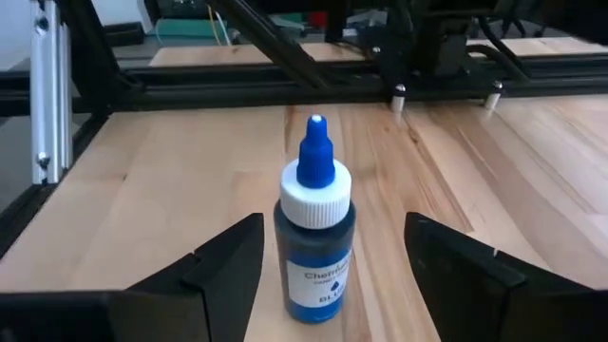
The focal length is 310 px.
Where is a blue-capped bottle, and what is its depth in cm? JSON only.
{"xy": [315, 207], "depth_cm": 10.9}
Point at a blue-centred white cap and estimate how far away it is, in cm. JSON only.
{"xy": [315, 177], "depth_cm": 10.8}
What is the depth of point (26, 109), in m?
0.328
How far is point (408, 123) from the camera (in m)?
0.315
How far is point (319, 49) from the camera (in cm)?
45.9
